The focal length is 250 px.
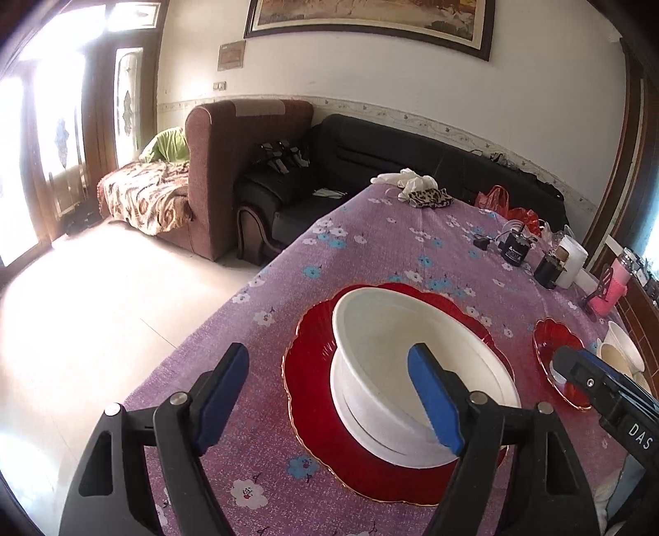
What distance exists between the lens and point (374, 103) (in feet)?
4.706

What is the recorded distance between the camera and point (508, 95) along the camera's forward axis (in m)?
1.009

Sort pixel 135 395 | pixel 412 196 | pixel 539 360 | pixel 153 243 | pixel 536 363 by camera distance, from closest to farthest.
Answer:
pixel 135 395
pixel 539 360
pixel 536 363
pixel 412 196
pixel 153 243

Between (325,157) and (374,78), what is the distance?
2.335 ft

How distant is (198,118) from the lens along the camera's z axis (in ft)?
2.872

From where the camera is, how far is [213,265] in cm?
141.7

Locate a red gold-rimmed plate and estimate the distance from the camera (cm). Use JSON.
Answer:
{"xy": [313, 371], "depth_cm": 16.3}

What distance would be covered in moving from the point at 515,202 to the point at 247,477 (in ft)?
5.535

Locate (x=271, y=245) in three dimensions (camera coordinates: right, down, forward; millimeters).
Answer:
(-308, -171, 1339)

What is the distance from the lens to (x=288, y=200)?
4.057 ft

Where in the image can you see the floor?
(81, 309)

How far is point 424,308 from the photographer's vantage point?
185 mm

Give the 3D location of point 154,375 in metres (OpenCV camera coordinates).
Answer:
(-0.151, 0.085, 0.169)

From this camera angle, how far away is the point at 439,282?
0.341m

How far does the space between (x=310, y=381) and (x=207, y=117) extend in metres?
1.172

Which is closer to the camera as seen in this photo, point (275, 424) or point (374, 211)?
point (275, 424)

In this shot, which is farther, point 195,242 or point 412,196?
point 195,242

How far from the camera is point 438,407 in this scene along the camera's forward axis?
7.5 cm

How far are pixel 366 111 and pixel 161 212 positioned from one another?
1.514 meters
